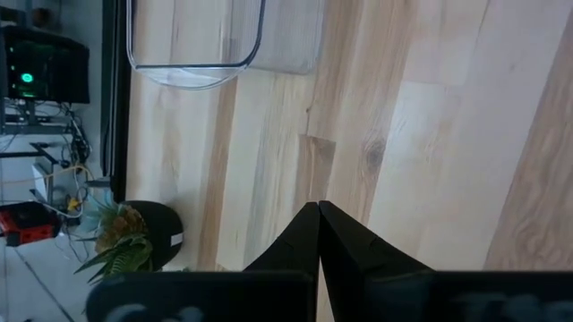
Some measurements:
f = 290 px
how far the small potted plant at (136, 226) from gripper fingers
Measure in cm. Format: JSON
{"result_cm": 30.4}

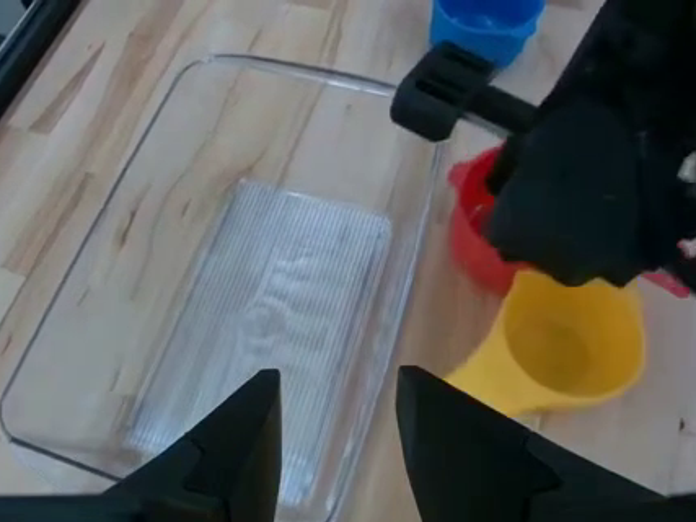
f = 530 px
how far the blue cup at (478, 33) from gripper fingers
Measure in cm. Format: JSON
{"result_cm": 36.6}

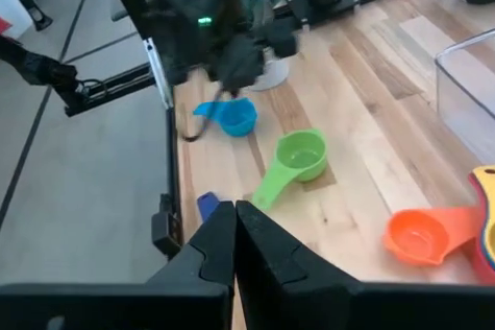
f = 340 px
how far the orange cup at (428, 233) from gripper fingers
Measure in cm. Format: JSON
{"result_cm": 36.4}

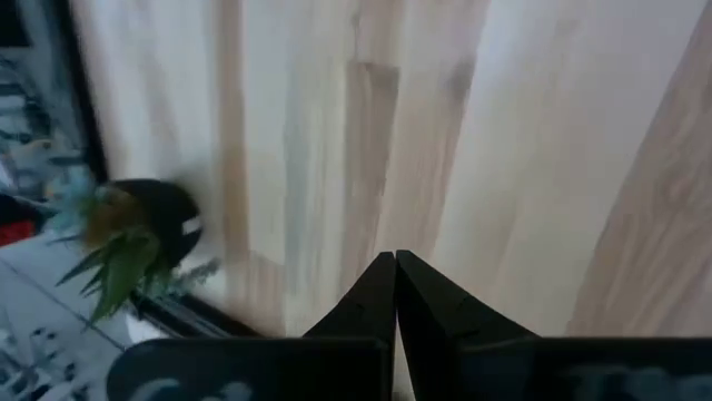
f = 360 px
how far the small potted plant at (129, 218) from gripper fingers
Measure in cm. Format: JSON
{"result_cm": 28.0}

